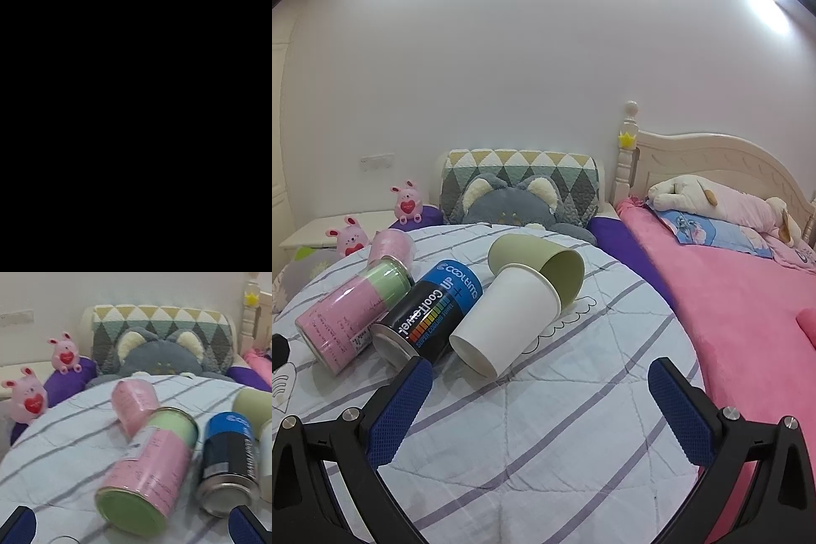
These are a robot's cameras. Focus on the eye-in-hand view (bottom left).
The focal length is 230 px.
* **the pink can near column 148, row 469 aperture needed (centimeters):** 5.7
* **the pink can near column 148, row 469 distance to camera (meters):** 0.185
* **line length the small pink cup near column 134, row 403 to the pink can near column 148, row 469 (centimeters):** 12.8
